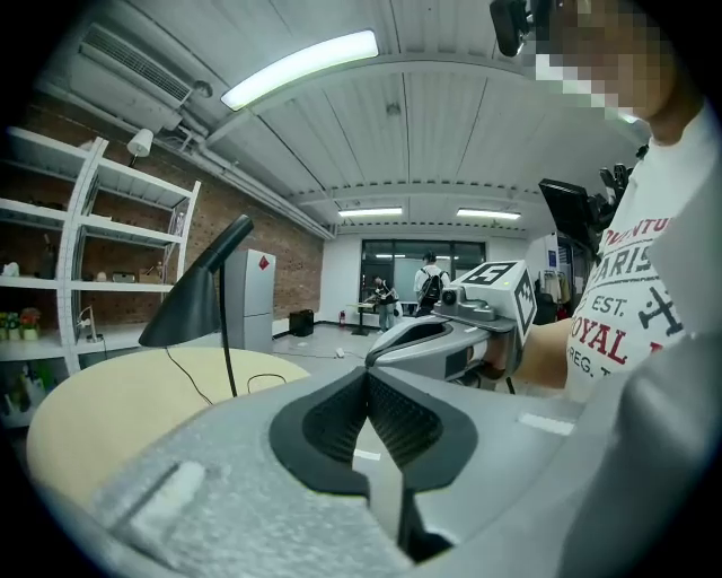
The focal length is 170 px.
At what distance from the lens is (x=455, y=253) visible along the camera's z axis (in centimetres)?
425.4

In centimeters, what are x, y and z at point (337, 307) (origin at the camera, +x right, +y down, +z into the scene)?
(-67.0, 58.4, 471.3)

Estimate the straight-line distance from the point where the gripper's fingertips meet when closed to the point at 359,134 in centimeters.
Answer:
229.6

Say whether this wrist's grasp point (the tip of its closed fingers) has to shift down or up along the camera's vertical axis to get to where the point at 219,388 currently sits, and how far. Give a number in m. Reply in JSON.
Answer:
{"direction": "down", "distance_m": 0.311}

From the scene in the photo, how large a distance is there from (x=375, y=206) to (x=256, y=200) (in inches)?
89.87

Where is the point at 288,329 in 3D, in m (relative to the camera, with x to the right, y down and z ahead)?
(-1.621, 0.934, 3.527)

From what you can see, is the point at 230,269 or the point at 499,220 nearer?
the point at 230,269

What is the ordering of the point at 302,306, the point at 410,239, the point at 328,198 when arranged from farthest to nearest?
the point at 410,239, the point at 302,306, the point at 328,198

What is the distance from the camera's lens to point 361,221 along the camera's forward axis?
435.5cm

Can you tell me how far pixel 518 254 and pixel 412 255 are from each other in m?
2.899

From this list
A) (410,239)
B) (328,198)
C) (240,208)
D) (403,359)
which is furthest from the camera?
(410,239)

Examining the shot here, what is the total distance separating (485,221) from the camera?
3.385 meters

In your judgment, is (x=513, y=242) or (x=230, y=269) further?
(x=513, y=242)

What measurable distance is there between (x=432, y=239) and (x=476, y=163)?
8.910 ft

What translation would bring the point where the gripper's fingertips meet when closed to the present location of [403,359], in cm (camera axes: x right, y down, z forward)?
(2.2, 0.0, 0.6)

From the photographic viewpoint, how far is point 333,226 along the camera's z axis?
4526 mm

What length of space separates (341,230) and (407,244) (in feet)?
6.289

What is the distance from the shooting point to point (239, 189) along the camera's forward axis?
1.956 metres

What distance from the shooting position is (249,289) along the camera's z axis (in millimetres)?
1847

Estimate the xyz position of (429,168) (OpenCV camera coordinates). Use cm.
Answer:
(94.5, -165.8, 201.7)

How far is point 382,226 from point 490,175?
9.544ft

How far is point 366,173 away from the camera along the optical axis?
2.306 m

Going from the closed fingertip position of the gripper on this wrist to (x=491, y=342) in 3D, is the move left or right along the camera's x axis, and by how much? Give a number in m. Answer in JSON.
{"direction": "right", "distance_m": 0.117}

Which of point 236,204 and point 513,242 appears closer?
point 236,204

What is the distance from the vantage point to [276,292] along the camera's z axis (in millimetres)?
3128

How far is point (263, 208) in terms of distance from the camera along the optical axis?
101.57 inches

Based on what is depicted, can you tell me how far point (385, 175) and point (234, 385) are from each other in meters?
2.859
